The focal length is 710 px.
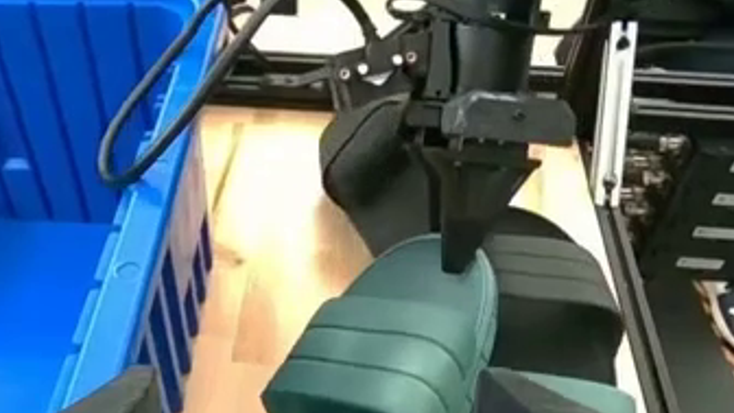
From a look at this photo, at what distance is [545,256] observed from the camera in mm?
450

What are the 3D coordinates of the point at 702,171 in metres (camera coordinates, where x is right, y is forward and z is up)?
(0.307, 0.718, 0.030)

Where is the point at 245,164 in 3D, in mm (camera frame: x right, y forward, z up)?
(-109, 625, 37)

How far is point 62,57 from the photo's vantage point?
45.5 cm

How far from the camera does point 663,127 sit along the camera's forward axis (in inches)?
27.73

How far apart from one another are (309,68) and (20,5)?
332 mm

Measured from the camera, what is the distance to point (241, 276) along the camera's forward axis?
1.745ft

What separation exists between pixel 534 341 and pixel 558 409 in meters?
0.335

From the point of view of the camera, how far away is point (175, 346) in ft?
1.358

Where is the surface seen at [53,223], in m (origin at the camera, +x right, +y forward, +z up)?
(-0.255, 0.546, -0.013)

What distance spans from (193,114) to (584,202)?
40.0 centimetres

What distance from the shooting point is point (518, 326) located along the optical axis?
1.363ft

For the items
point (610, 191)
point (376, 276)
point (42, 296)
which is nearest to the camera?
point (376, 276)

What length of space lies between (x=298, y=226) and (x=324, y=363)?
0.228 metres

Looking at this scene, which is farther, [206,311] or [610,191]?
[610,191]

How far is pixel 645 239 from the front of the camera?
2.573ft

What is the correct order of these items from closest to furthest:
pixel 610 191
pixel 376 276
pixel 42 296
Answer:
pixel 376 276
pixel 42 296
pixel 610 191

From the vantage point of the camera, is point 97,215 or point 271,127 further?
point 271,127

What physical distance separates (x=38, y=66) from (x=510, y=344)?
13.80 inches

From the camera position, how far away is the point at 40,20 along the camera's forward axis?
43.8 centimetres

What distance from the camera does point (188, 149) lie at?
1.083 ft

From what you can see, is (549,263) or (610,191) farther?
(610,191)

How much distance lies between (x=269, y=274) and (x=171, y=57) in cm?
21.4
